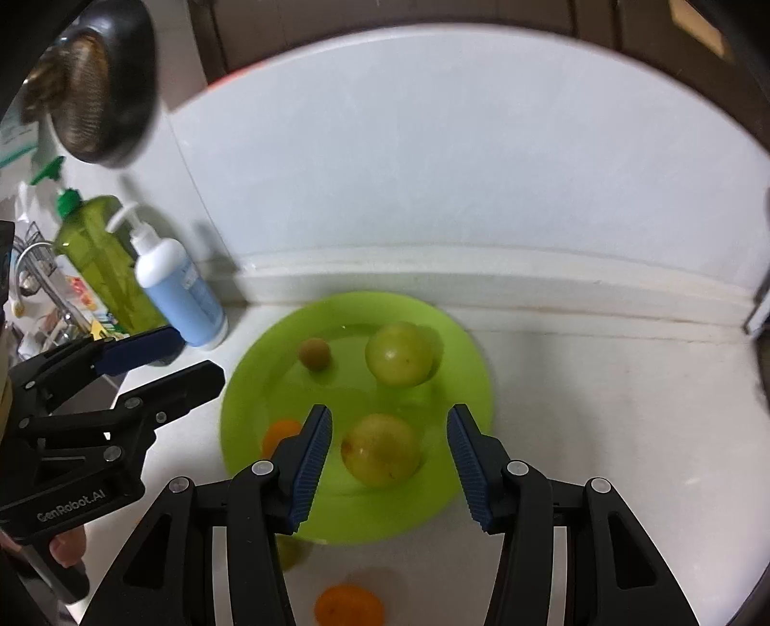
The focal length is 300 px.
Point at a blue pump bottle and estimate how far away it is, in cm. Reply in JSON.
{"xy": [184, 293], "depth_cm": 24.0}
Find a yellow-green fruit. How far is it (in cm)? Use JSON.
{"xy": [379, 448], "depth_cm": 15.8}
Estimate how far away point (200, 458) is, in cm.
21.4
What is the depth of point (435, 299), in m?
0.285
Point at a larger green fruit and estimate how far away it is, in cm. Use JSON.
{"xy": [399, 353], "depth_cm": 20.5}
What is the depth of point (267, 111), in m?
0.172
